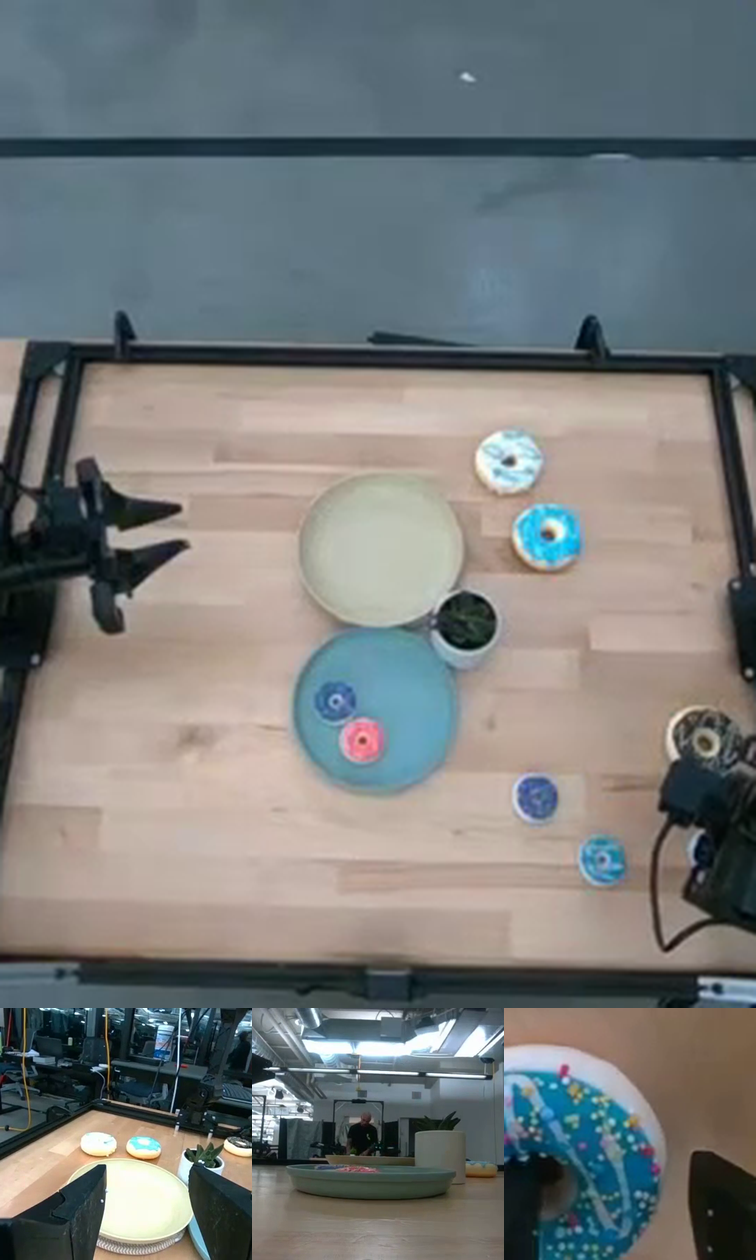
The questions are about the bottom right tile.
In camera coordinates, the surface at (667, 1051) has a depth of 106 mm.
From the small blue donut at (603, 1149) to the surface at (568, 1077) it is 14 mm.
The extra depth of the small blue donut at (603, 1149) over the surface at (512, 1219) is 21 mm.
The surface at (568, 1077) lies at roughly 88 mm from the camera.
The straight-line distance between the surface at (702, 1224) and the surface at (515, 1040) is 48 mm.
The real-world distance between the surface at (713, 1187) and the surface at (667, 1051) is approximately 26 mm.
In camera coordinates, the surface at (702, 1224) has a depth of 108 mm.
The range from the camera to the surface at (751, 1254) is 88 mm.
